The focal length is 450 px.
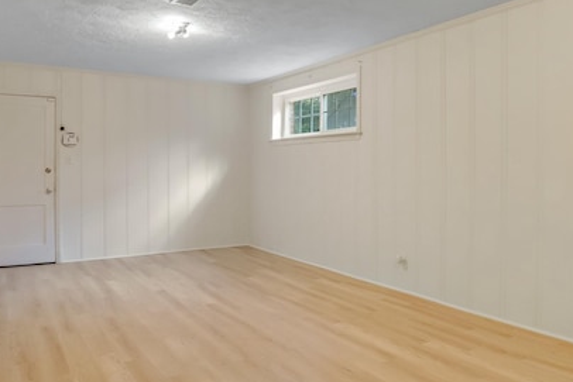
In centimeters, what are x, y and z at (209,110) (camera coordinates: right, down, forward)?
(-113, -118, 647)

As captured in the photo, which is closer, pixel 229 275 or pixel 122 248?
pixel 229 275

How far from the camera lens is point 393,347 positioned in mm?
2945

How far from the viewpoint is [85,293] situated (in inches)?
166

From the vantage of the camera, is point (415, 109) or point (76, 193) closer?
point (415, 109)

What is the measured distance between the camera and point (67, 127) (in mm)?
5521

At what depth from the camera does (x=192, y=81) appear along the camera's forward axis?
628cm

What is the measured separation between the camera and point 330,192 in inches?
203

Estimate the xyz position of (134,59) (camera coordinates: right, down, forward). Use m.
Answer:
(-1.74, -1.50, 5.03)

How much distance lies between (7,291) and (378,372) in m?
3.63

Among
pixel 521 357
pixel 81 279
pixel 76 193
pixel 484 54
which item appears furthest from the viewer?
pixel 76 193

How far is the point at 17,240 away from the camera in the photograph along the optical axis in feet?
17.5

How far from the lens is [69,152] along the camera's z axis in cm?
556

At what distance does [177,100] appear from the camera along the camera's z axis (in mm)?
6214

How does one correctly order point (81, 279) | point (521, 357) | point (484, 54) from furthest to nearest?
point (81, 279)
point (484, 54)
point (521, 357)

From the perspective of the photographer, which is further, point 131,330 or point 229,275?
point 229,275

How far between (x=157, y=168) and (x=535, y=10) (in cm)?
472

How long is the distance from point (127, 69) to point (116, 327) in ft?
11.4

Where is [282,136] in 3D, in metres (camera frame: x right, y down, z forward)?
(-0.05, -0.78, 6.22)

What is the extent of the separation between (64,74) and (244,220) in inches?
125

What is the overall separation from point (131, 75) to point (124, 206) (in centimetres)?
175

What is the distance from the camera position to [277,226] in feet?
20.3

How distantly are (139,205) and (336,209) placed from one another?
2.72 meters
